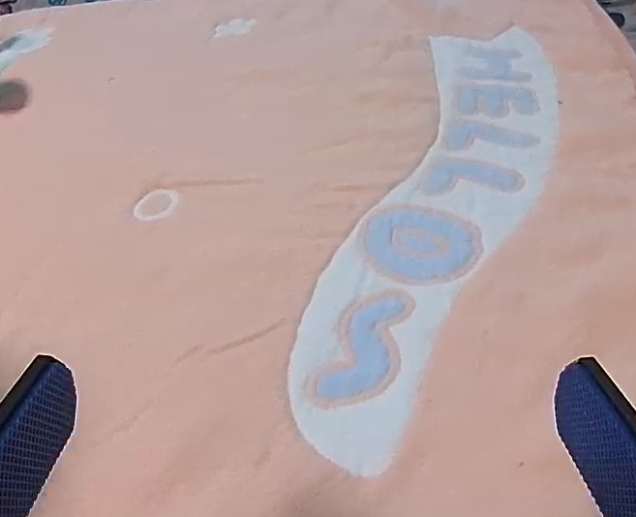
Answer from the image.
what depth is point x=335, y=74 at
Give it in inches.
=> 16.6 in.
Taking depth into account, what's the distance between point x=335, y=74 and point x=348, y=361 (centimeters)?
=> 25.8 cm.
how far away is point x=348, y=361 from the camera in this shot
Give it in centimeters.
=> 23.4 cm.
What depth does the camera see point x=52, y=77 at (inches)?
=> 18.9 in.
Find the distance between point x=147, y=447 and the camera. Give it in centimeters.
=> 20.8 cm.
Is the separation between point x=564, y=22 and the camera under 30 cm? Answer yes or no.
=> No.
